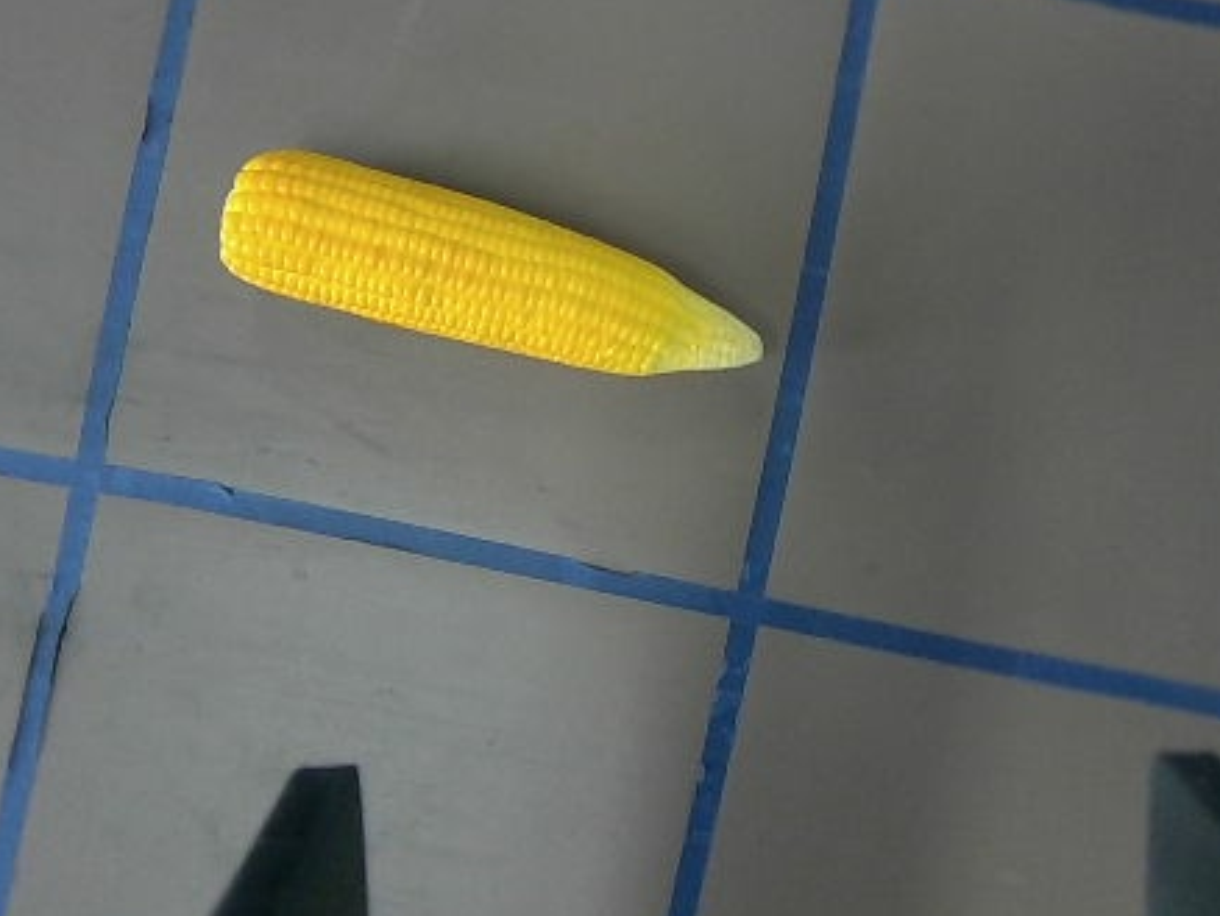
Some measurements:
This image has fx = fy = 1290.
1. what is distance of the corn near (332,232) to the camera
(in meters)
It's 0.411 meters away.
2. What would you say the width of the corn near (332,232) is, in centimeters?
4.6 centimeters, roughly.
